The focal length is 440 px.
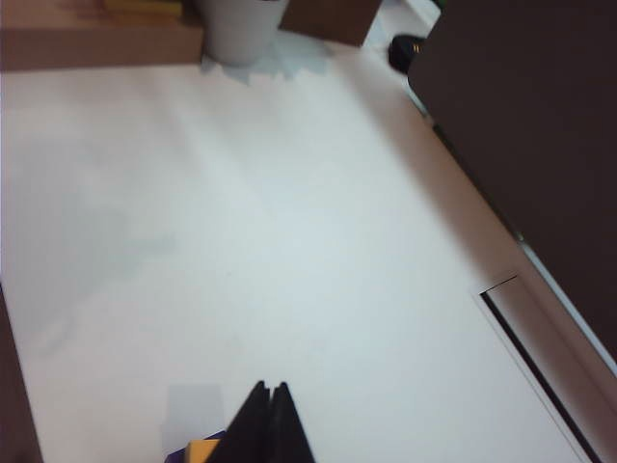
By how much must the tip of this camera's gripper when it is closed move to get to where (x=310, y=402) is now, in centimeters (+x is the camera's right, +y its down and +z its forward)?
(0.5, 15.3, 39.0)

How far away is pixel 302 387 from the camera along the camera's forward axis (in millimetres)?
492

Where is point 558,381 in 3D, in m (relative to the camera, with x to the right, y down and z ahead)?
(0.338, 0.209, 0.609)

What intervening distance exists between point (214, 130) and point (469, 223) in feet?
1.41

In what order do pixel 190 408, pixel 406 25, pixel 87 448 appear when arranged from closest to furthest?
1. pixel 87 448
2. pixel 190 408
3. pixel 406 25

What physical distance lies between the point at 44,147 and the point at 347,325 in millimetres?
436

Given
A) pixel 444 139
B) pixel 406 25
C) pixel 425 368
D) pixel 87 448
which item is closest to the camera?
pixel 87 448

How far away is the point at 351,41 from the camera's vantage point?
86.9 cm

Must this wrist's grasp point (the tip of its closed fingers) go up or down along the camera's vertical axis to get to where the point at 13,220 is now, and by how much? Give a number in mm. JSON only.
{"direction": "up", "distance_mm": 48}

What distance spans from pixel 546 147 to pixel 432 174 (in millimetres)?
179

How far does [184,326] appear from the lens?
1.592 feet

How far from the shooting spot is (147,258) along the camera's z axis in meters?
0.51

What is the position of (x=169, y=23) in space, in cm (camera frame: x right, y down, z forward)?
(-20.8, -29.7, 63.4)

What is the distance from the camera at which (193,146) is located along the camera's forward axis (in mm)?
622

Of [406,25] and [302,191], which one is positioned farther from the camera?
[406,25]

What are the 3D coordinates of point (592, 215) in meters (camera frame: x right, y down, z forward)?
(0.382, -0.020, 0.605)

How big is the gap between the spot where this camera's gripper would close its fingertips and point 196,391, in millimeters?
398

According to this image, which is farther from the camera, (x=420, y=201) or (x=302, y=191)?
(x=420, y=201)

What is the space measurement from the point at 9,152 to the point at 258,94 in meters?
0.36

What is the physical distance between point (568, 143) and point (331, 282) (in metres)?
0.38

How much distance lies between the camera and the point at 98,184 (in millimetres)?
543

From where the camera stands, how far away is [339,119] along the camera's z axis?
0.75 metres

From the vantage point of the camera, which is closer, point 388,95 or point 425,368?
point 425,368

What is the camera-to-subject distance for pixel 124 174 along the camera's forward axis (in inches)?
22.11

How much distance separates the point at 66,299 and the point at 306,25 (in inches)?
24.81

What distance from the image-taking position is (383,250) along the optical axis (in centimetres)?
63.2

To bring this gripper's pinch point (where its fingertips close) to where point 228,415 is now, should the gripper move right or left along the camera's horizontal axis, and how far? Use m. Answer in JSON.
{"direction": "left", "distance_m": 0.079}
